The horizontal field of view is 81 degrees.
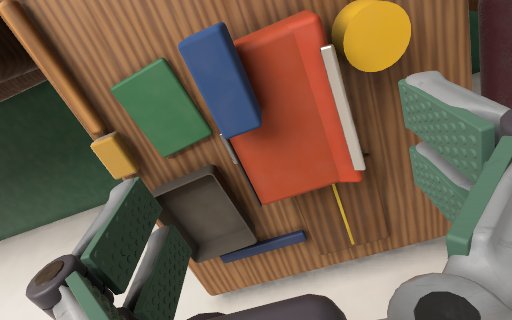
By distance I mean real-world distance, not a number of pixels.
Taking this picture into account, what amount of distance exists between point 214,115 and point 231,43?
0.089m

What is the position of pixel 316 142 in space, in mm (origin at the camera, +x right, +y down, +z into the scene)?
(91, -26, 456)

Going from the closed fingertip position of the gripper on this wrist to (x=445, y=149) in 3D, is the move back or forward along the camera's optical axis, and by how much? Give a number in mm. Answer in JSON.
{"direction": "back", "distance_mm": 42}

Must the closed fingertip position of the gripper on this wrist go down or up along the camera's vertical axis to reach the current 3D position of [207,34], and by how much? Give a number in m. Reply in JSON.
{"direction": "up", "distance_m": 0.146}

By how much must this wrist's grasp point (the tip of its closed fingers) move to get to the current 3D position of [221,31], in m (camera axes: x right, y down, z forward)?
(-0.048, -0.149, 0.195)

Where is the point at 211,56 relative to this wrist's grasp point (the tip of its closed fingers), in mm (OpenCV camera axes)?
(-60, -126, 206)

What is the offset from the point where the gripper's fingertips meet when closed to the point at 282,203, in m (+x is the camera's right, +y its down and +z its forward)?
(0.045, 0.081, 0.487)

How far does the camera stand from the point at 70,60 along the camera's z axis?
1.580ft

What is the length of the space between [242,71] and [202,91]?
5.6 centimetres

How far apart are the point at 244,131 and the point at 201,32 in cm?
12.6

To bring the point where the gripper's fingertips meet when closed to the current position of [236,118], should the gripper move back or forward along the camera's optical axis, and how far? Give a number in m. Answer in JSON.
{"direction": "forward", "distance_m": 0.244}

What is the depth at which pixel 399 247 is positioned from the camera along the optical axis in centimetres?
68.5

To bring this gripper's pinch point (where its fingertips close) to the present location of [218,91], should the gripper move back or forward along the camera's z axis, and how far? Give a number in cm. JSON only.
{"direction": "forward", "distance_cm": 22.6}

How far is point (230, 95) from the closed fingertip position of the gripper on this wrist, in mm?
248

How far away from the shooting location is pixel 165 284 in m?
0.127

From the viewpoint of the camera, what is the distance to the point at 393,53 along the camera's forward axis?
15.77 inches

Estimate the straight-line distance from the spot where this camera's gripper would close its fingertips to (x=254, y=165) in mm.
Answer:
342

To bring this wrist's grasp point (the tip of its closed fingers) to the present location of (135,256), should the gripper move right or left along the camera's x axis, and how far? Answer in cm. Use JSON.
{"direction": "left", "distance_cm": 5.6}

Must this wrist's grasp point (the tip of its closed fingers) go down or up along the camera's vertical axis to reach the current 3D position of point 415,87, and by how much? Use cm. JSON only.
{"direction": "up", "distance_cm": 3.4}

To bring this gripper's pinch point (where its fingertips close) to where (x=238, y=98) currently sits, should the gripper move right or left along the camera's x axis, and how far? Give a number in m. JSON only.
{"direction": "left", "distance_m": 0.031}
